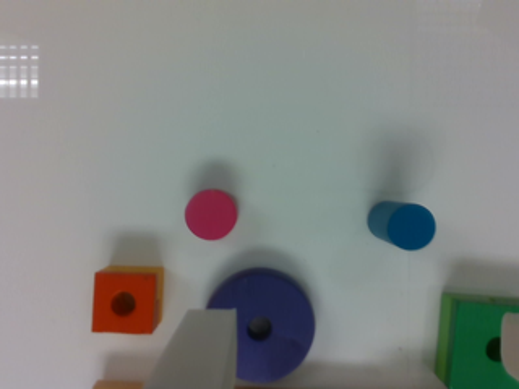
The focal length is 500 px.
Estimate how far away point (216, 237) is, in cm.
33.7
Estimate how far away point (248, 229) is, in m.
0.361
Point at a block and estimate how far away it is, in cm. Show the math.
Pixel: (128, 292)
Edges: (94, 299), (161, 299)
Span in the image = 161 - 94 = 67 px
Physical span ≈ 4.3 cm
Distance = focal length × physical span / span in the image = 500 × 4.3 / 67 = 32.1 cm
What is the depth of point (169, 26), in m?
0.357
